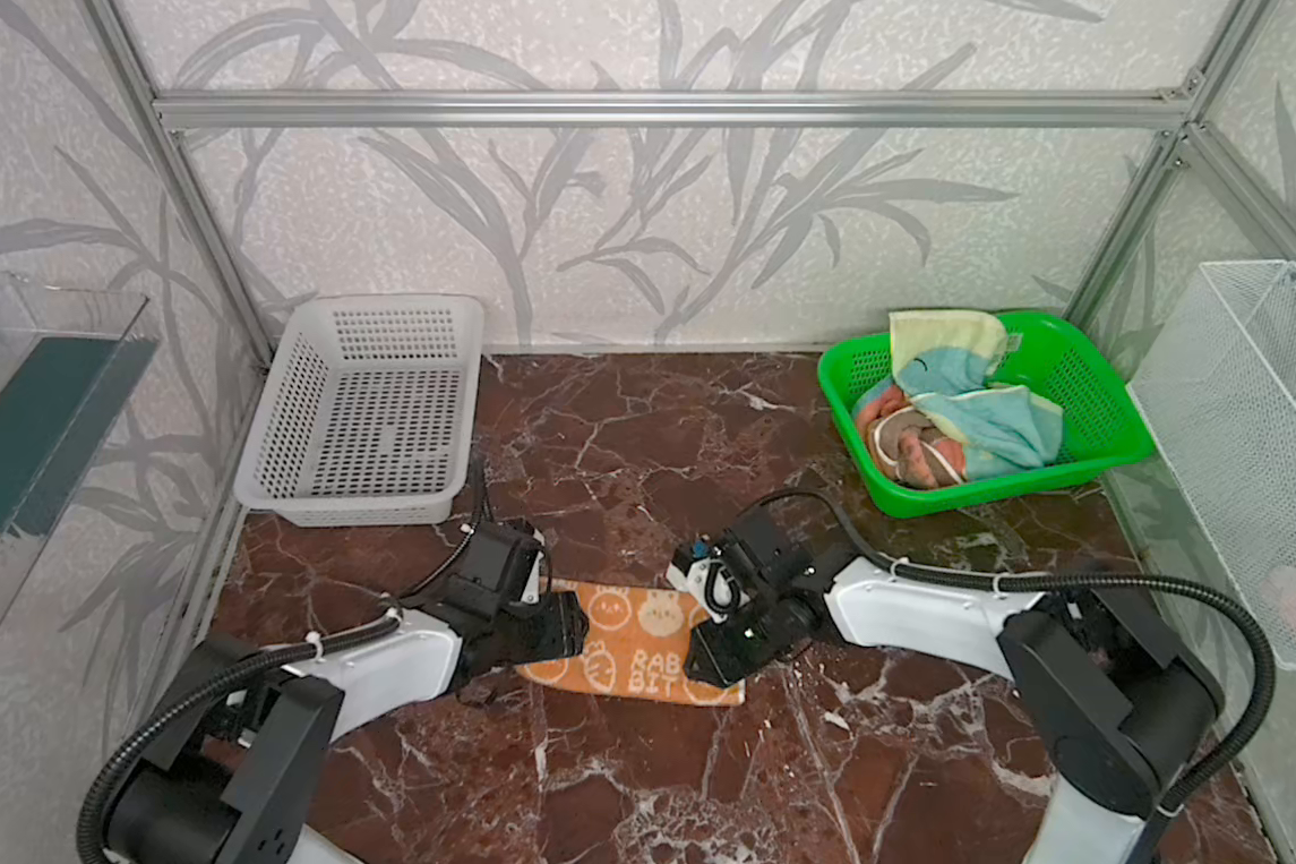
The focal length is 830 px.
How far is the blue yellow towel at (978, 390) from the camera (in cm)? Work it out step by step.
Physical span ≈ 25.6 cm
Edges: (922, 310), (1035, 470)
Span in pixels = √((1035 - 922)² + (470 - 310)²) = 196 px
Distance from the camera = focal length × physical span / span in pixels = 830 × 25.6 / 196 = 108.4 cm
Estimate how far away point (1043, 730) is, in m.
0.52
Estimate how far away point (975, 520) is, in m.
1.06
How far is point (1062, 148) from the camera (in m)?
1.04
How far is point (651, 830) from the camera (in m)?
0.82
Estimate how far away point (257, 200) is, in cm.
107.6
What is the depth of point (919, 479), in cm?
104.4
